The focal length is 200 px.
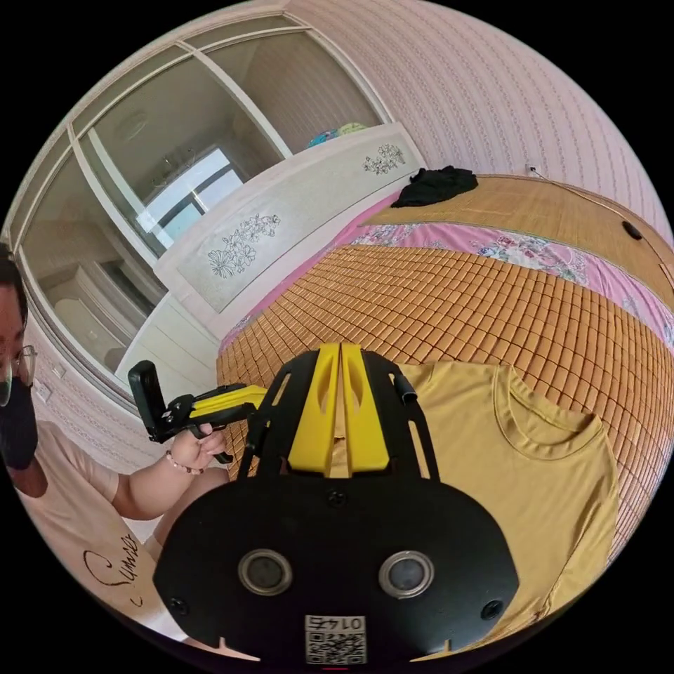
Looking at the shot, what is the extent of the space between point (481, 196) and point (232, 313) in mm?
1265

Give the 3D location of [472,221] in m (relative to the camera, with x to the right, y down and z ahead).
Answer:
(0.439, -0.405, 0.482)

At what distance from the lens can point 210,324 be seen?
837 mm

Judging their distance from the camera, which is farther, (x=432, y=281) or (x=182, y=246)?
(x=182, y=246)

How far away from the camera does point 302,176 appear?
742 mm

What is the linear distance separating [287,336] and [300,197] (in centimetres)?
71.7

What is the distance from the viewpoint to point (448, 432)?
226 millimetres

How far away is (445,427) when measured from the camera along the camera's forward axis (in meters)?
0.231

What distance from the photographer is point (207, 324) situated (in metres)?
0.830

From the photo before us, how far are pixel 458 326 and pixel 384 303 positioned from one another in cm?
17.9

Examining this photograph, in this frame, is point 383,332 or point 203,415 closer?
point 203,415

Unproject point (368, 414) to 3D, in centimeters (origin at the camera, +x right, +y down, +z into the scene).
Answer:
(1.1, 2.7, 7.4)

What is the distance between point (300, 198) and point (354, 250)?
1.405 ft

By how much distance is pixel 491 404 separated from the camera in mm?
214

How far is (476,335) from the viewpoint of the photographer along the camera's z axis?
28.3 cm

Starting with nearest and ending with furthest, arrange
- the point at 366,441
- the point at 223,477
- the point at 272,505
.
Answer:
the point at 272,505 < the point at 366,441 < the point at 223,477

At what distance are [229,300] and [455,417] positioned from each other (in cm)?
96.1

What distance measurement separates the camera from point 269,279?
878 mm

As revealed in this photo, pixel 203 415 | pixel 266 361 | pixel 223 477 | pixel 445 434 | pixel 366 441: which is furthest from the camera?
pixel 266 361

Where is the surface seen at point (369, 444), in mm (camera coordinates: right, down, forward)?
(11, 35, 64)

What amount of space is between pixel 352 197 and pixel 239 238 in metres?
0.620

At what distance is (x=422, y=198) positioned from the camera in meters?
0.737

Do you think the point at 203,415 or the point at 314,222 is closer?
the point at 203,415
